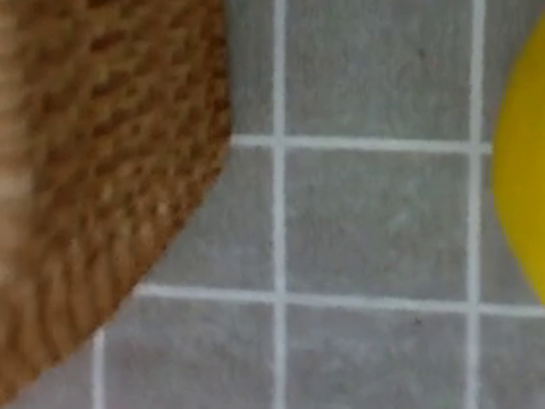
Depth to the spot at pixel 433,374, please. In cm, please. The camera is separated from the spot at pixel 433,374 by 30.9 cm.
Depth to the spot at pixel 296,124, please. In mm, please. The spot at pixel 296,124 has a depth from the camera of 304 mm.
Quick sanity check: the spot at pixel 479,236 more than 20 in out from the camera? nope
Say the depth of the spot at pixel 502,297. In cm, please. The depth of the spot at pixel 502,297 is 30.0 cm.
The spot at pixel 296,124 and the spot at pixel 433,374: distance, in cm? Measured in 3D, the distance from the spot at pixel 296,124 to the spot at pixel 433,374 is 7.5 cm.
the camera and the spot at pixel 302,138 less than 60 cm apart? yep
